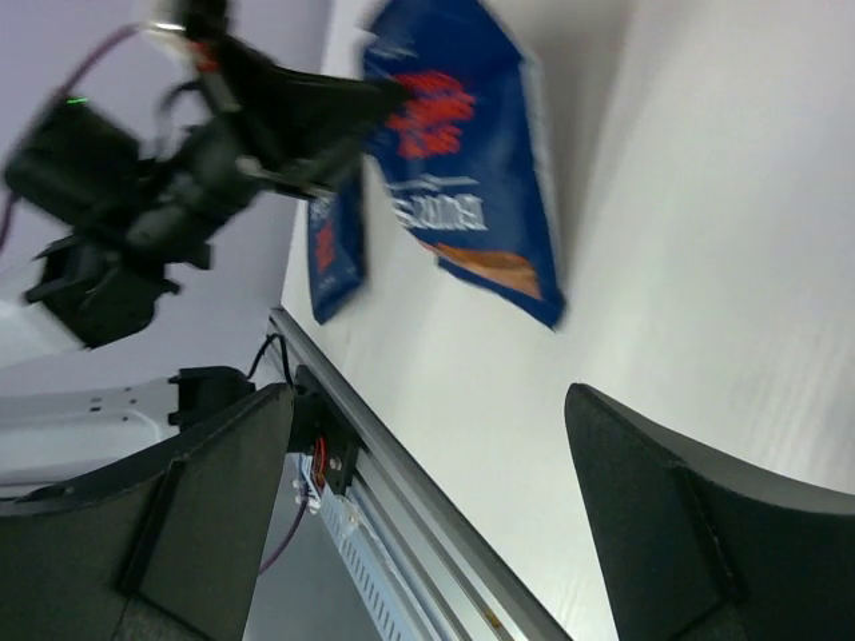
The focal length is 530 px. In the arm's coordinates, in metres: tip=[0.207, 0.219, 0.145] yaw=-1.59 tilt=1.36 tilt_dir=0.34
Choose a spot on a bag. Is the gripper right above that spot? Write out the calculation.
Bag: pixel (461, 156)
Spot straight below the gripper: (698, 417)
Error right in the picture ~ -0.071 m
Error up in the picture ~ 0.142 m
Picture right, in the arm's axes = (cos(yaw), sin(yaw)) = (cos(-1.59), sin(-1.59)) = (-0.019, -1.000)
Picture up, in the arm's axes = (-sin(yaw), cos(yaw)) = (1.000, -0.019)
Move = error right * picture right + error up * picture up = -0.071 * (-0.019, -1.000) + 0.142 * (1.000, -0.019) = (0.143, 0.068) m
Goal = tip + move = (0.207, 0.219) + (0.143, 0.068) = (0.350, 0.287) m
Length of the move = sqrt(0.143**2 + 0.068**2) = 0.158 m
Lined up (within 0.02 m)? 0.158 >= 0.02, so no
